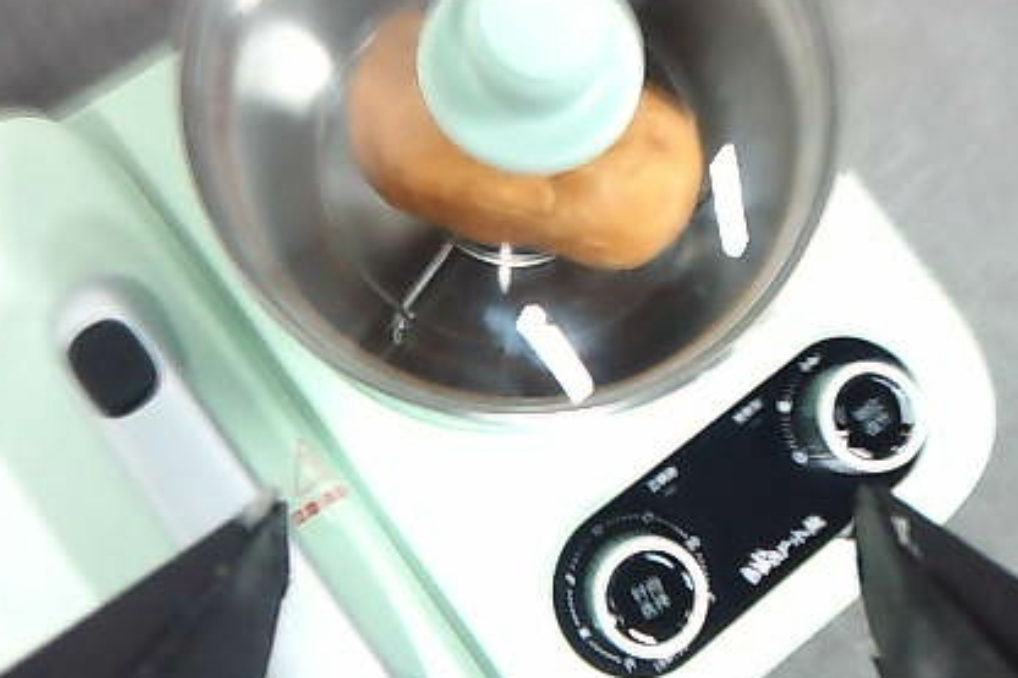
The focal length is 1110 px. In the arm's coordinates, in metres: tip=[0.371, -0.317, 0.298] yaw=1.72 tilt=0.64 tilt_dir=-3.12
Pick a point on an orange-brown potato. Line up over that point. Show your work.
Orange-brown potato: pixel (605, 187)
Where the gripper would land: (517, 558)
Offset right in the picture ≈ 0.019 m
Offset up in the picture ≈ 0.085 m
Picture right, in the arm's axes = (cos(yaw), sin(yaw)) = (cos(1.72), sin(1.72)) = (-0.149, 0.989)
Picture up, in the arm's axes = (-sin(yaw), cos(yaw)) = (-0.989, -0.149)
Move = offset right × picture right + offset up × picture up = 0.019 × (-0.149, 0.989) + 0.085 × (-0.989, -0.149) = (-0.087, 0.006) m
New position = tip + move = (0.371, -0.317) + (-0.087, 0.006) = (0.284, -0.311) m
Length of the move = √((-0.087)² + 0.006²) = 0.087 m
Lined up before the move (within 0.02 m)? 0.087 ≥ 0.02, so no
